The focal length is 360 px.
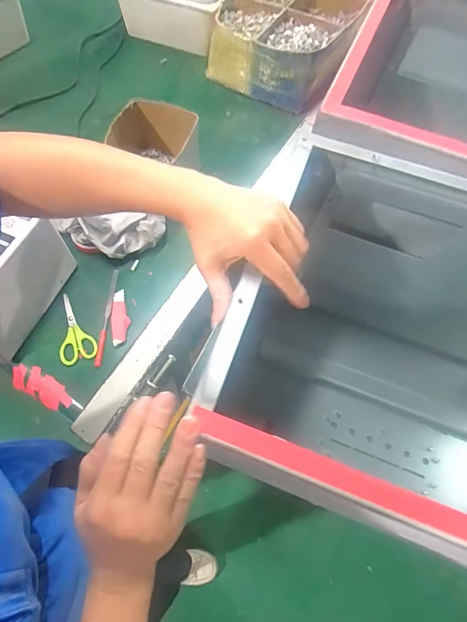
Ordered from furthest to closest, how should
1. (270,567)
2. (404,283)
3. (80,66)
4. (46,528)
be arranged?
(270,567) > (80,66) > (404,283) > (46,528)

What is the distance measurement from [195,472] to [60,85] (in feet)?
3.072

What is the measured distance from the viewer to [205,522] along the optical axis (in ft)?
3.761

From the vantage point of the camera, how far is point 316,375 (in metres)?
0.567

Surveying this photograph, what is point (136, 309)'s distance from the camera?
0.600 metres

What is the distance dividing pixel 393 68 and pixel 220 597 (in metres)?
1.404

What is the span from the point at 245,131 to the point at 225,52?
0.164 metres

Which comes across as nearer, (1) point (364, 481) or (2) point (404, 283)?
(1) point (364, 481)

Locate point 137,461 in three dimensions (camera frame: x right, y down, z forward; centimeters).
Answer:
(-6.6, 10.1, 23.0)

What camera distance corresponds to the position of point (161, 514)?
0.751 ft

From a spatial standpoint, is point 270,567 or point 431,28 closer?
point 431,28

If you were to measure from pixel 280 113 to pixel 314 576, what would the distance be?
51.76 inches

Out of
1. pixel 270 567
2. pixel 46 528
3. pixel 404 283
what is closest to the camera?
pixel 46 528

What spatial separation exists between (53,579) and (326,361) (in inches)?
17.32

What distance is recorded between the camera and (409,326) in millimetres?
597

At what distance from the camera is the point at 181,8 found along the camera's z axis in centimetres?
83.6

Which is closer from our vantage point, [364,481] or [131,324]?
[364,481]

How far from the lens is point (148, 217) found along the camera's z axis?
1.996ft

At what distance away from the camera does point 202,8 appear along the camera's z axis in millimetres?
825

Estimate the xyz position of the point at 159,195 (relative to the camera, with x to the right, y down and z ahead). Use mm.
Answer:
(-65, -95, 295)

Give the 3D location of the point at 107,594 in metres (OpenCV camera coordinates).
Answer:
(-0.090, 0.200, 0.239)

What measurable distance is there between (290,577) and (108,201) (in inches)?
50.42

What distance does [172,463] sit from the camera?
22.9 cm
